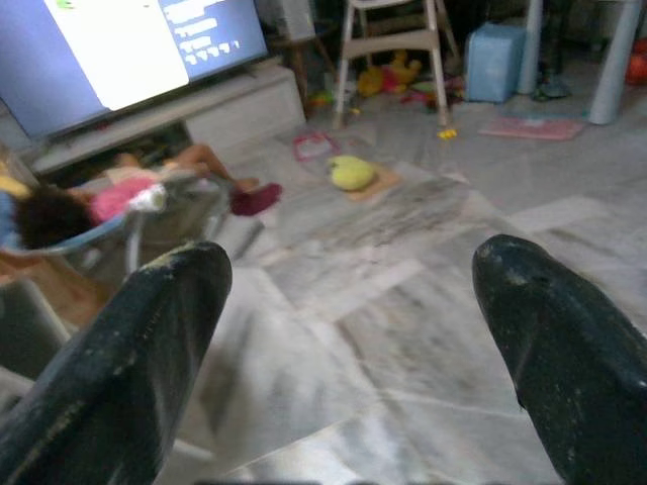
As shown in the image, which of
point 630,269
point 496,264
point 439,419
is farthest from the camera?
point 630,269

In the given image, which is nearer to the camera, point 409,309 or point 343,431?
point 343,431

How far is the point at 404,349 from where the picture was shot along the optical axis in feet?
3.16

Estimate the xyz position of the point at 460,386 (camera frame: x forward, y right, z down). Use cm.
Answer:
(87.2, 28.2, 30.7)

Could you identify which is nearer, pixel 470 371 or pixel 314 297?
pixel 470 371

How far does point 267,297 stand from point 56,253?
0.54 meters

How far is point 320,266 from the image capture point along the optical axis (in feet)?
4.05

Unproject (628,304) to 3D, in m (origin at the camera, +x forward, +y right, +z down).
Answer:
(0.925, 0.676, 0.142)

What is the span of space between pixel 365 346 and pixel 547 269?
3.109ft

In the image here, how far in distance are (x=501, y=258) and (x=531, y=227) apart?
4.028 ft

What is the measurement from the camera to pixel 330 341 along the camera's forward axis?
102.0cm

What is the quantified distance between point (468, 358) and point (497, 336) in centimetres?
90.3

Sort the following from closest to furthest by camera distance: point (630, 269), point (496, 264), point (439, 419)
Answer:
1. point (496, 264)
2. point (439, 419)
3. point (630, 269)

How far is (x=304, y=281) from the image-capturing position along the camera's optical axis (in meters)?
1.20

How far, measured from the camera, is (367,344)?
0.99m

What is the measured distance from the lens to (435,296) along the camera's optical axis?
106.2cm

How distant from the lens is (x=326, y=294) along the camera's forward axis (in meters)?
1.14

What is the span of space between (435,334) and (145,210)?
855mm

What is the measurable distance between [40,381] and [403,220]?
1.30 m

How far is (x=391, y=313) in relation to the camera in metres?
1.05

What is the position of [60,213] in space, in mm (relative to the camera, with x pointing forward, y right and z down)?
(1033, -667, -69)

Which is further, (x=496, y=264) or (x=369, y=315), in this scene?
(x=369, y=315)

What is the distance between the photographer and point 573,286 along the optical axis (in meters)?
0.07
